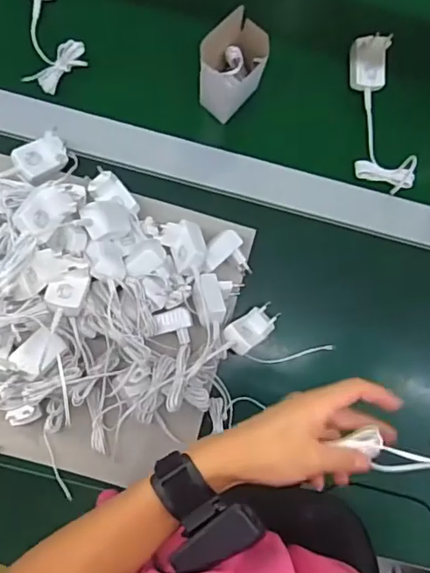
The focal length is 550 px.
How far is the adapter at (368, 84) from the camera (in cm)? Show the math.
Edge pixels: (381, 35), (391, 194)
Actual span ≈ 19.9 cm
Span in the image = sqrt((391 - 381)^2 + (194 - 35)^2) = 159 px
Distance = focal length * actual span / span in the image = 550 * 19.9 / 159 = 68.8 cm
